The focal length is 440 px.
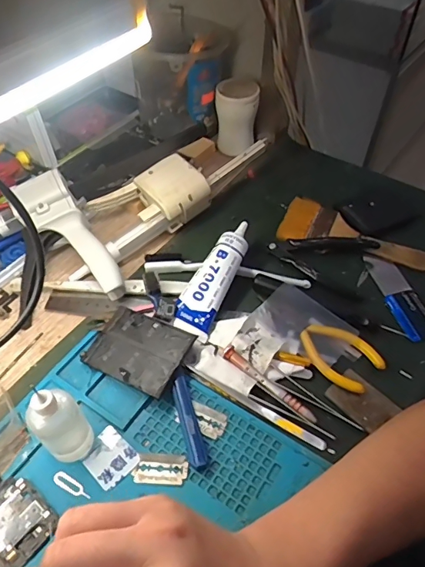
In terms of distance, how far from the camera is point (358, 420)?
14.19 inches

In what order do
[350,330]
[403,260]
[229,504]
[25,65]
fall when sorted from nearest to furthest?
[25,65] → [229,504] → [350,330] → [403,260]

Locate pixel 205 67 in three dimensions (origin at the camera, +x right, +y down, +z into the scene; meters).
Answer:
(-0.008, -0.258, 0.526)

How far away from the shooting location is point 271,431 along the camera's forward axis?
14.01 inches

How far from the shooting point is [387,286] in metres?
0.449

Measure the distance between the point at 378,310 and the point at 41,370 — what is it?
319mm

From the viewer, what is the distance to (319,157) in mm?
581

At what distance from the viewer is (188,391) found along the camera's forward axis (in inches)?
14.64

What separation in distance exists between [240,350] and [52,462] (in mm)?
177

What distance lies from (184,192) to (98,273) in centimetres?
12.7

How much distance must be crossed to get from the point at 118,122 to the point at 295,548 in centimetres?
55.8

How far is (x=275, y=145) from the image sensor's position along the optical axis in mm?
585

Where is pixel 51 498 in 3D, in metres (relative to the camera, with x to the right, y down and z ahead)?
(-0.119, 0.159, 0.326)

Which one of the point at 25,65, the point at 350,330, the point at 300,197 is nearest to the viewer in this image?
the point at 25,65

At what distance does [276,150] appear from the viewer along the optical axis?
0.582m

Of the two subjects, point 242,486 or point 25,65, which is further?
point 242,486

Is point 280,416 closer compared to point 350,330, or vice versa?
point 280,416

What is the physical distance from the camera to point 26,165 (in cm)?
55.1

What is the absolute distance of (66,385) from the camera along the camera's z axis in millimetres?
381

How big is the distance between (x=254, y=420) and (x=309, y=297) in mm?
129

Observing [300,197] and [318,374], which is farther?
[300,197]

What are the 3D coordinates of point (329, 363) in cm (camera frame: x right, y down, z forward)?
(10.5, 7.2, 39.6)

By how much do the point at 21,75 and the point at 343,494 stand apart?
315mm
